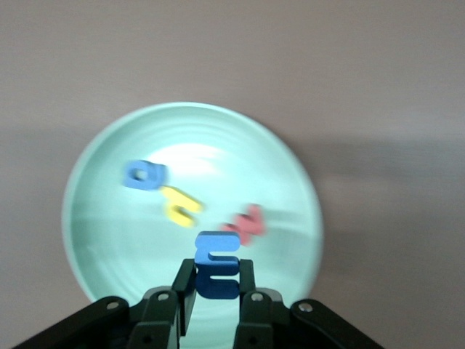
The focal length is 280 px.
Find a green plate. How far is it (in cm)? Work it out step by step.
Position in the image: (223, 159)
Edges: (64, 202), (318, 205)
Size in the image = sqrt((318 - 64)^2 + (205 - 202)^2) = 254 px
Actual size ≈ 20.6 cm
Distance = focal length * actual size / size in the image = 280 * 20.6 / 254 = 22.7 cm
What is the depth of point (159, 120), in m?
0.22
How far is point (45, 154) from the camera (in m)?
0.25
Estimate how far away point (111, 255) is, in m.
0.24
